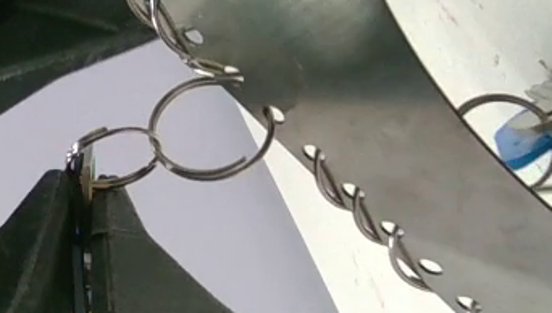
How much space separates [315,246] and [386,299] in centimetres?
20.1

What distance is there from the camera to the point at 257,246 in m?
0.751

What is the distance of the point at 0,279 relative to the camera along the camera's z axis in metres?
0.084

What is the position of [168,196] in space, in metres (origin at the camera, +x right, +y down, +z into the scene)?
(-0.121, 0.044, 0.778)

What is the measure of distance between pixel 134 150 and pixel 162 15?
68.3 centimetres

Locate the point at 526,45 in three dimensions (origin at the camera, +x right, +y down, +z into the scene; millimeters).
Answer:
(59, -27, 187)

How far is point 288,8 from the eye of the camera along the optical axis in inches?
4.59

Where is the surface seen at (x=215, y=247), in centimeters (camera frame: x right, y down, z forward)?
(-6.6, 9.6, 75.1)

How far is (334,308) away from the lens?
2.367 feet

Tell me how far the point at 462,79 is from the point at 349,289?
1.235ft

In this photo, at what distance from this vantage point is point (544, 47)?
0.590 feet

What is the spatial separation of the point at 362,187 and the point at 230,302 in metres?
0.612

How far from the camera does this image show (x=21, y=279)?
0.084 metres

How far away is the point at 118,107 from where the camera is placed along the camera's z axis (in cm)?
82.5

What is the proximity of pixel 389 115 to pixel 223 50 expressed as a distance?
3.0 centimetres

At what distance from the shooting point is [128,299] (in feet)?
0.267

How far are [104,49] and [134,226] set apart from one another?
0.087 metres

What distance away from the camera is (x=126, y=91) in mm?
834
